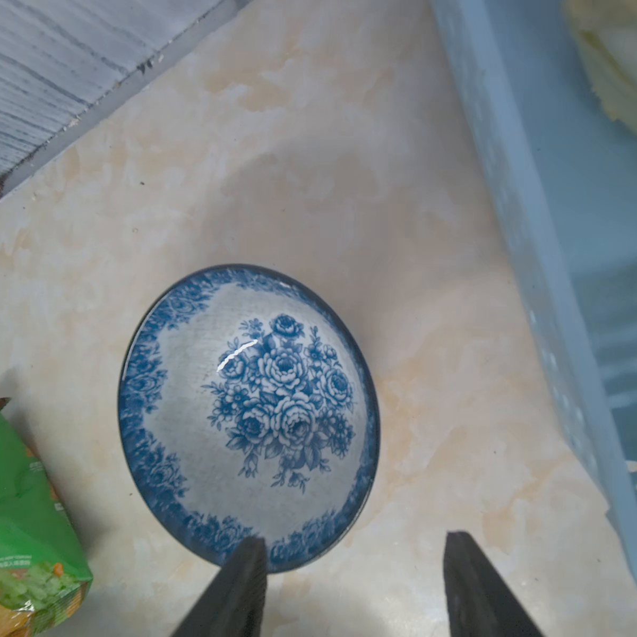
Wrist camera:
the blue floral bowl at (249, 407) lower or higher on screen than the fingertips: higher
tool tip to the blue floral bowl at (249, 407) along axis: 8.4 centimetres
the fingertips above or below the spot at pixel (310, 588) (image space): above
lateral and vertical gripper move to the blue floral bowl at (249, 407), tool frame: left: 5.2 centimetres, then down: 2.5 centimetres
